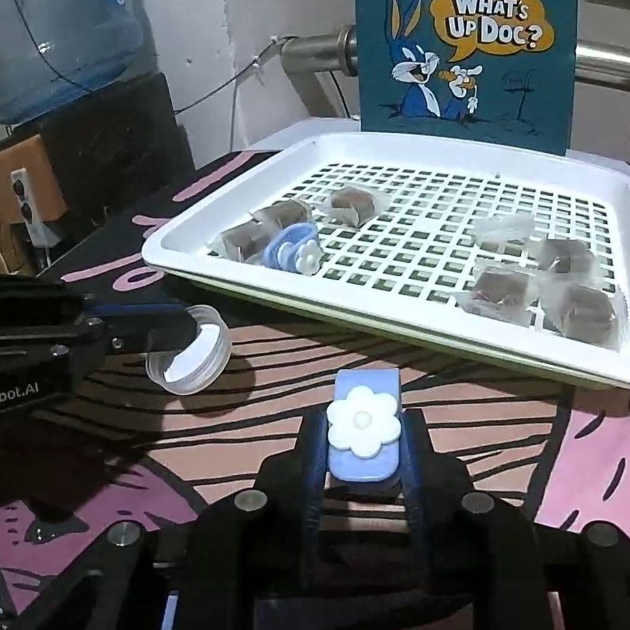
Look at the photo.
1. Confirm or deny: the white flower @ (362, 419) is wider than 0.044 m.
No
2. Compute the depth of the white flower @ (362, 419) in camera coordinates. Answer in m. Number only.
0.117
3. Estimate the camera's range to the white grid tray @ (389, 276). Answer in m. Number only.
0.243
